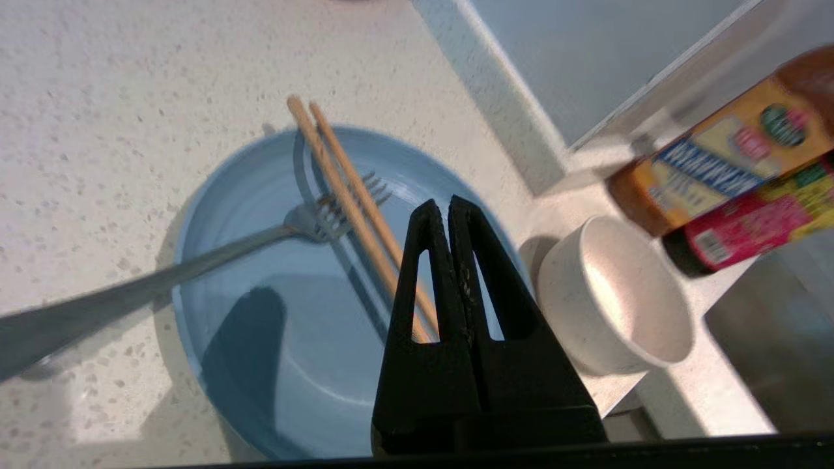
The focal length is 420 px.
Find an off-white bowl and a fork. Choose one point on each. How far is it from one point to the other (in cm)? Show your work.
Off-white bowl: at (589, 310), depth ≈ 28.1 cm
Fork: at (42, 329), depth ≈ 17.8 cm
Gap across the image ≈ 27.4 cm
Depth gap = 28.1 − 17.8 = 10.3 cm
Distance = √(gap across the image² + depth gap²) = √(27.4² + 10.3²) = 29.3 cm
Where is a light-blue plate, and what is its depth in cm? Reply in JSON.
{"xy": [282, 316], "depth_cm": 22.8}
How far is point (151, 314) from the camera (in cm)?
20.1
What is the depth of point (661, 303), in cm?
34.3
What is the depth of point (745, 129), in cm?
35.4
